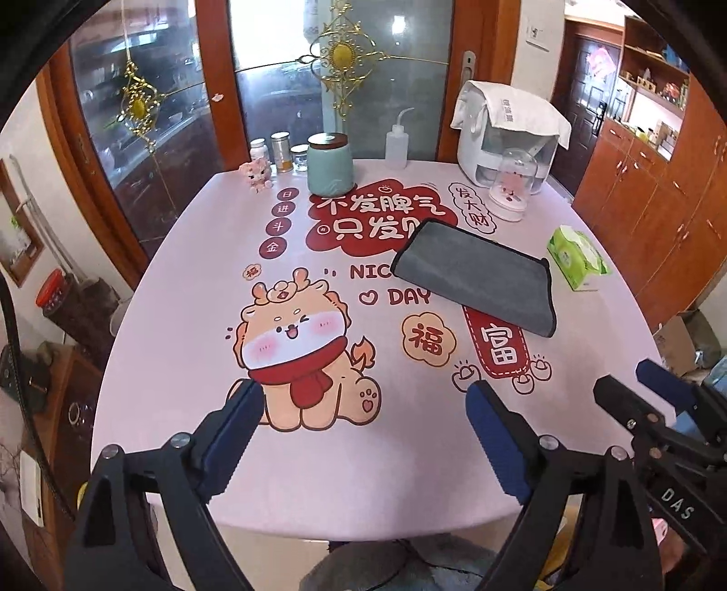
- What's the 3D distance point column 575, row 290 to point column 426, row 420, in centimeters? Round it.
- 42 centimetres
- From where this photo was taken, how far away is point column 211, row 162, in centimeters? Round it.
- 81 centimetres
- What's the z-distance of point column 350, row 392 from the camera, in centimeters? Round it.
- 35 centimetres
